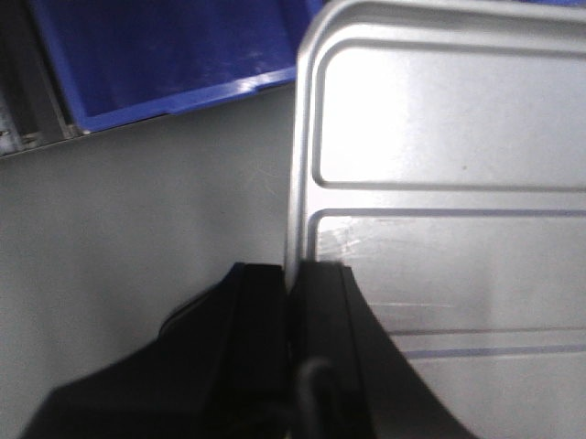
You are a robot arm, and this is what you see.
Which one is closer up, the grey tabletop @ (137, 229) or pixel (450, 52)?
A) pixel (450, 52)
B) the grey tabletop @ (137, 229)

A

In this photo, does pixel (362, 230) lie less than 20 centimetres from the point the shot was taken from?
A) Yes
B) No

A

camera to pixel (452, 33) distance pls
A) 12.8 centimetres
B) 8.0 centimetres

A

how far away is pixel (515, 370) from the camera in this shot
A) 31.5 centimetres
B) 62.7 centimetres
C) 15.8 centimetres
D) 124.8 centimetres

C

How far would I have to move to get from pixel (217, 420) to the grey tabletop @ (137, 229) in a straight line?
A) 157.7 centimetres
B) 52.0 centimetres
C) 274.5 centimetres
D) 90.6 centimetres

D

How far away does pixel (425, 144) sit from the point where this was shot?
A) 87.6 centimetres
B) 13.6 centimetres
C) 25.3 centimetres
D) 47.0 centimetres

B

Pixel (398, 407) — depth?
A) 2.3 centimetres
B) 3.8 centimetres
C) 6.5 centimetres

C

